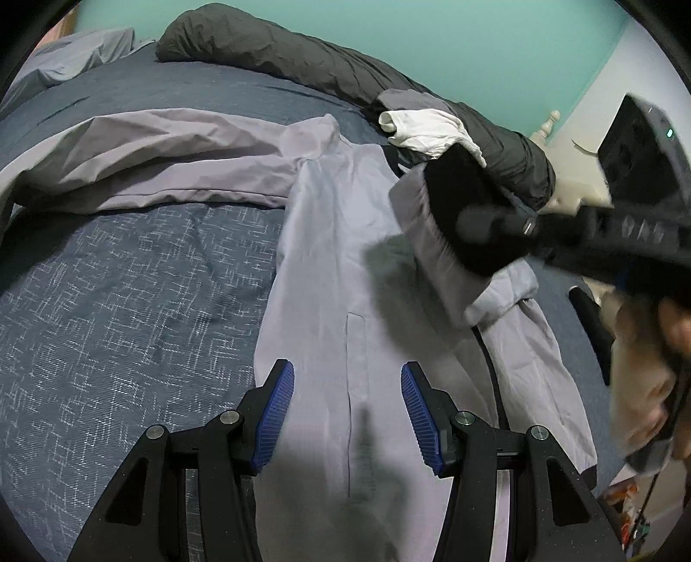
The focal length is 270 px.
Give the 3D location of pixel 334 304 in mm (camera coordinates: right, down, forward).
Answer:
(-9, 9, 210)

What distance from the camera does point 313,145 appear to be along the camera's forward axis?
0.304 metres

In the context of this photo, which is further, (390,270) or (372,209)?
(372,209)

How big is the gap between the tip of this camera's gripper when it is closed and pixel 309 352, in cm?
4.6

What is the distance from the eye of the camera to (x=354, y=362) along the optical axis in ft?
0.617

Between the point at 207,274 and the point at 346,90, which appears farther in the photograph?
the point at 346,90

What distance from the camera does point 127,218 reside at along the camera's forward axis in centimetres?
16.5

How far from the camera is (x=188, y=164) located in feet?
0.661

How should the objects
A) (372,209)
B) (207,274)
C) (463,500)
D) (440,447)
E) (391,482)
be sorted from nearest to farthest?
(463,500), (440,447), (391,482), (207,274), (372,209)

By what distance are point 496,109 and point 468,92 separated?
0.179 meters

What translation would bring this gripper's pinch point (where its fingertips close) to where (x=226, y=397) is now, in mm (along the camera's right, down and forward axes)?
(-73, 29, 11)

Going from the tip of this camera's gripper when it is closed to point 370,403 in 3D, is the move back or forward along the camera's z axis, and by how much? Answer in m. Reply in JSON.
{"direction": "forward", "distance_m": 0.041}

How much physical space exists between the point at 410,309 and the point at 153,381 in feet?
0.721

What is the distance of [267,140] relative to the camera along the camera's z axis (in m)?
0.281

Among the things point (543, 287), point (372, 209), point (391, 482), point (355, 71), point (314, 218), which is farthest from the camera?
point (355, 71)

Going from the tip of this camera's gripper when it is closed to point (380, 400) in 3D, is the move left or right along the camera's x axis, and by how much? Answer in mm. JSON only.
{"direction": "right", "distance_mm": 24}

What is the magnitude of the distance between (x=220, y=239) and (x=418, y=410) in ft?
0.663

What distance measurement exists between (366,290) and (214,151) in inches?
8.52

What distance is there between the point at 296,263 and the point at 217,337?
3.16 inches

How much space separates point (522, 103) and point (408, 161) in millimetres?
1013

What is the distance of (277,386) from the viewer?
93mm

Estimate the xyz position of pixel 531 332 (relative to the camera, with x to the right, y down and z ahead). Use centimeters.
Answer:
(28.1, 5.9, 33.0)

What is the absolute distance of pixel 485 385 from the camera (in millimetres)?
224

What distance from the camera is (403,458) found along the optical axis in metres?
0.150

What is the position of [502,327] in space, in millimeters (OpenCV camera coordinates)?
(204, 44, 302)

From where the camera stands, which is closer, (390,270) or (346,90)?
(390,270)

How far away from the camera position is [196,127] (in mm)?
199
